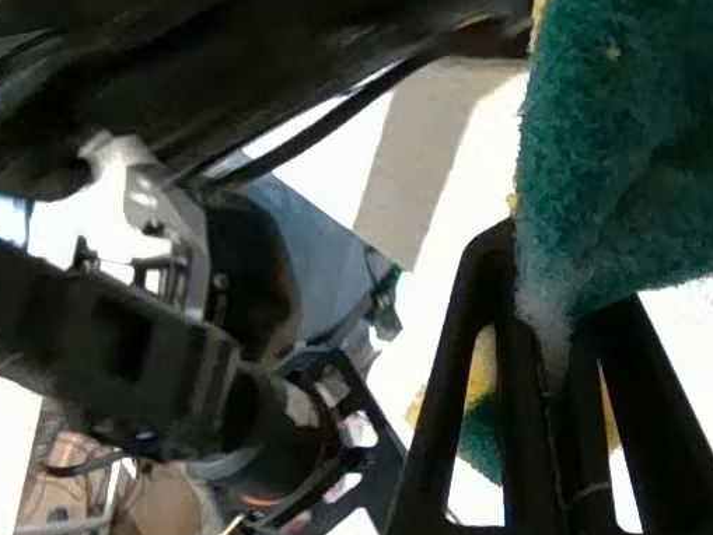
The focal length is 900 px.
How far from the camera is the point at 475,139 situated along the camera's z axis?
0.58 m

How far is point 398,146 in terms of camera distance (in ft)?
2.14

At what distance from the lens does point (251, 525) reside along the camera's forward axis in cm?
66.4

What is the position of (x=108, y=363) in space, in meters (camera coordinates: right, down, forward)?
(-0.132, 0.053, 0.505)

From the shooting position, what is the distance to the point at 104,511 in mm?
2881

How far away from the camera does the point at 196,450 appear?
56.5 centimetres

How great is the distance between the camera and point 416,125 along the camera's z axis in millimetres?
637

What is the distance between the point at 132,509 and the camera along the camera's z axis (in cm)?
277.4

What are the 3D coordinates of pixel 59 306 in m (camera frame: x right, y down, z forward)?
(-0.150, 0.020, 0.481)

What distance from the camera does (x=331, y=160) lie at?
71.3 cm

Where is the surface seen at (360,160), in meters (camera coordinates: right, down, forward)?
(0.005, -0.080, 0.685)

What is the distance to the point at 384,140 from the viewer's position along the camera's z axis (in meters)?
0.67
